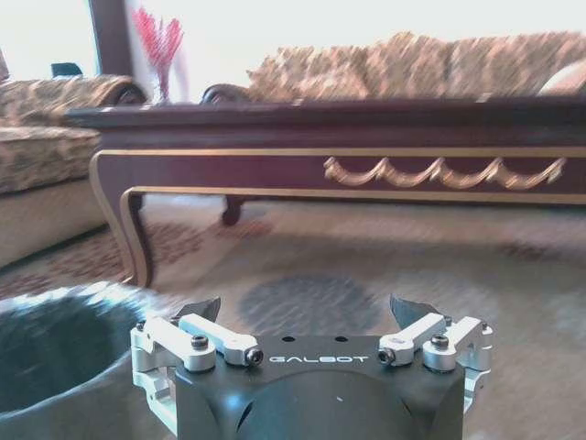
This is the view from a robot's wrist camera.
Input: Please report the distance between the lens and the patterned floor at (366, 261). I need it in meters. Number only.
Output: 1.215
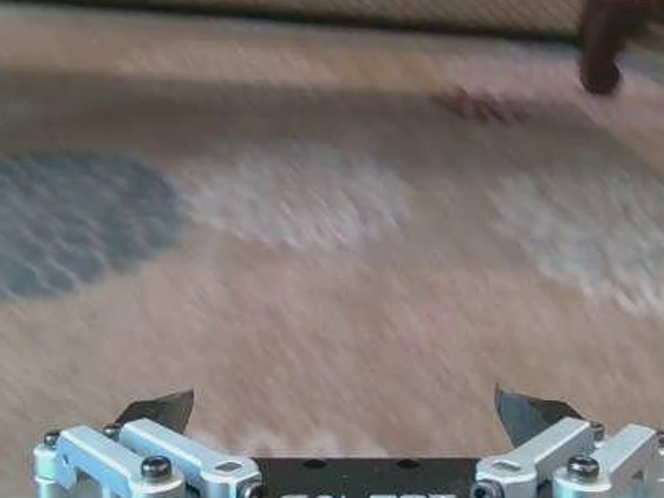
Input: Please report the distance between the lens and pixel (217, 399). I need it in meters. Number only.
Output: 0.524
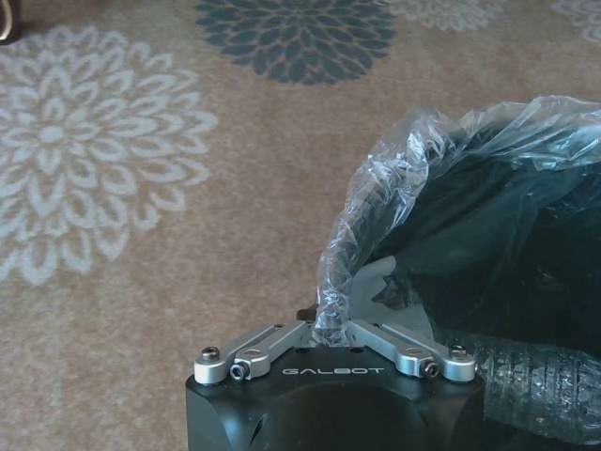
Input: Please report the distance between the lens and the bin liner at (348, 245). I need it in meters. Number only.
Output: 0.164
